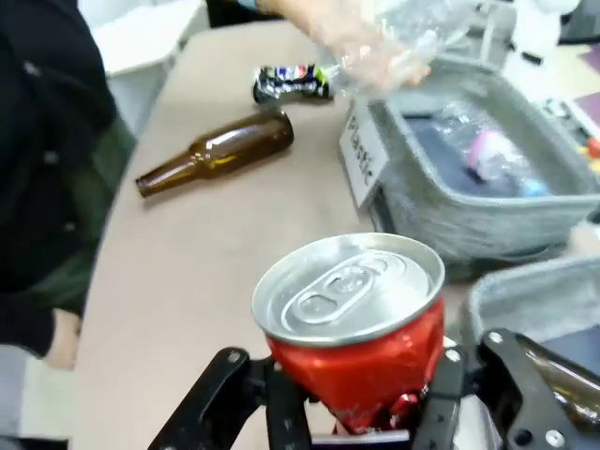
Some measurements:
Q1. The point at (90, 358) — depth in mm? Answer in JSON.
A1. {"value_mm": 266}

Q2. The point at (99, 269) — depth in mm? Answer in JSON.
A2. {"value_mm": 327}

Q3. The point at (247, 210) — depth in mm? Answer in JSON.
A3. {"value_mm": 363}

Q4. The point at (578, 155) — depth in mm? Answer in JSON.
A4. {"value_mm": 274}

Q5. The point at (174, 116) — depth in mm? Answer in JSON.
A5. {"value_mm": 491}

